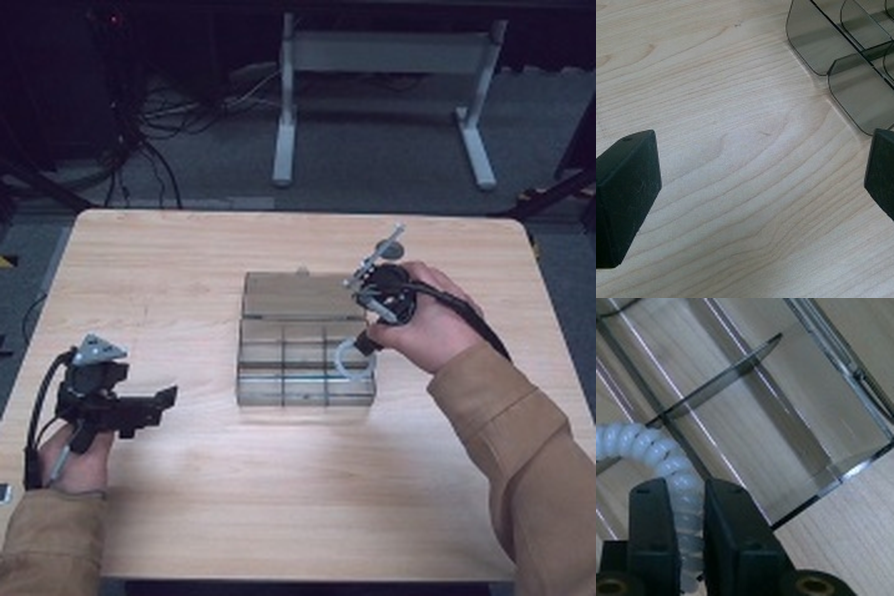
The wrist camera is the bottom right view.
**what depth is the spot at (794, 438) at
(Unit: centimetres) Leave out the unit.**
21.7

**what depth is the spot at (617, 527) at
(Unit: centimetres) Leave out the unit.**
19.5

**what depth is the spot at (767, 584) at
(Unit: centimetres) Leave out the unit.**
7.5

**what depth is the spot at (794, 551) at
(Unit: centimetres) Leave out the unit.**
21.1

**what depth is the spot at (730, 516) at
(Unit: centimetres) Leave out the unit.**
8.5

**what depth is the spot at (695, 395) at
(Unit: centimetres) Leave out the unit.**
19.5

